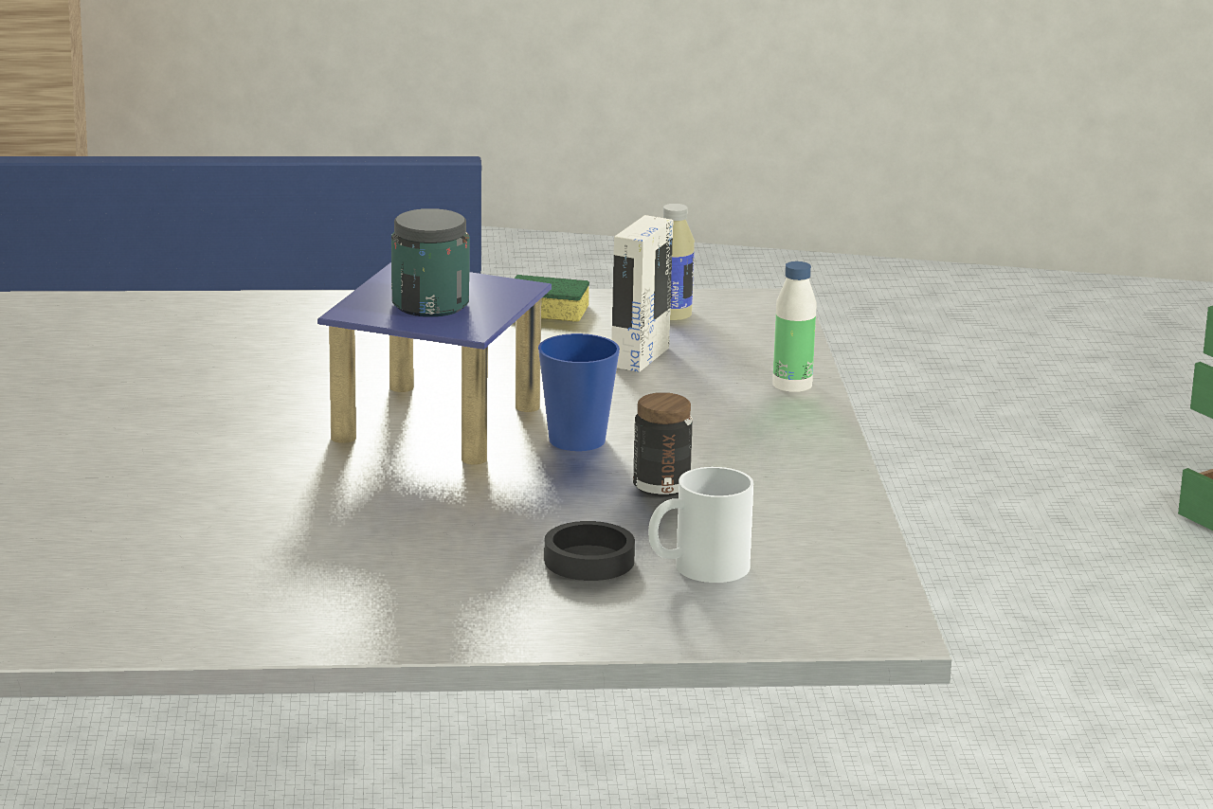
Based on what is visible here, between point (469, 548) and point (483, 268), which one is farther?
point (483, 268)

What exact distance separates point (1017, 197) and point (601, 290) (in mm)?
2094

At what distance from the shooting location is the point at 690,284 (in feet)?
11.799

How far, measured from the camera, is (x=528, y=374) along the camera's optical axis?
129.68 inches

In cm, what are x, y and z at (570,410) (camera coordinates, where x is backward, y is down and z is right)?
(-318.4, 0.7, -4.1)

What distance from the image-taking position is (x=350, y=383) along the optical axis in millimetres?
3192

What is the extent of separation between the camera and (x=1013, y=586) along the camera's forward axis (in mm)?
4317

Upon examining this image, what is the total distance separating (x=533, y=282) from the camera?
10.765ft

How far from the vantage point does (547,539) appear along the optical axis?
2934 millimetres

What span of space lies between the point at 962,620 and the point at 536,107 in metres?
1.879

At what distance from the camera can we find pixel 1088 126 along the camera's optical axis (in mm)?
5532

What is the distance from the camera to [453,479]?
10.262 feet

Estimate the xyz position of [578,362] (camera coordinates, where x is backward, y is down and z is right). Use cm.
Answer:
(-315.5, -4.7, -3.1)

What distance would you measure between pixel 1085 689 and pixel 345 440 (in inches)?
51.47

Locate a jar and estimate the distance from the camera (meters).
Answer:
(661, 442), 3.067 meters

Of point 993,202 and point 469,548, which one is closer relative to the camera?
point 469,548

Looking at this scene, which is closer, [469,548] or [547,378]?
[469,548]

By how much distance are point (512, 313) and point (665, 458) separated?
259 mm
